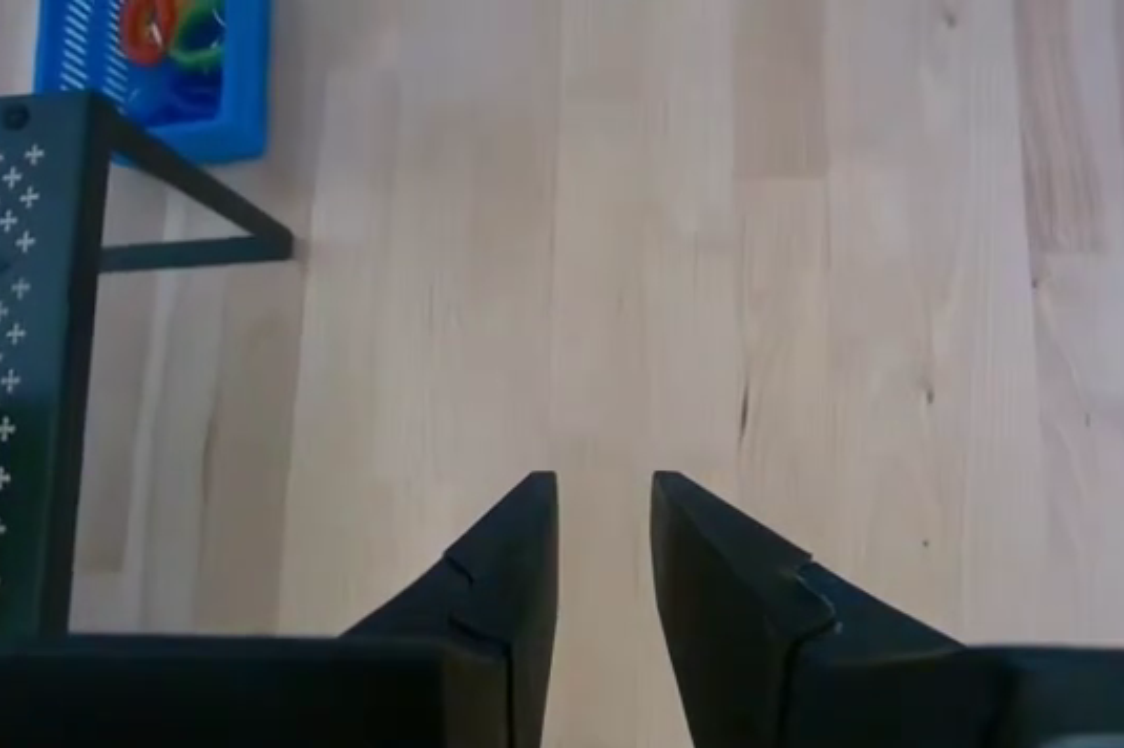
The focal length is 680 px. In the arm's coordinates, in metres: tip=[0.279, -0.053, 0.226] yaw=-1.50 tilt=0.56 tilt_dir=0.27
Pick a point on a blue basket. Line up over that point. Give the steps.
Blue basket: at (80, 61)
Going straight down, the gripper lands at: (618, 517)
Gap right in the picture ≈ -0.295 m
Gap up in the picture ≈ 0.252 m
Picture right, in the arm's axes = (cos(yaw), sin(yaw)) = (cos(-1.50), sin(-1.50)) = (0.071, -0.997)
Picture up, in the arm's axes = (-sin(yaw), cos(yaw)) = (0.997, 0.071)
Move = gap right · picture right + gap up · picture up = -0.295 · (0.071, -0.997) + 0.252 · (0.997, 0.071) = (0.230, 0.312) m
Goal = tip + move = (0.279, -0.053) + (0.230, 0.312) = (0.509, 0.259) m
Distance to move = √(0.230² + 0.312²) = 0.388 m
Lined up before the move (within 0.02 m)? 0.388 ≥ 0.02, so no
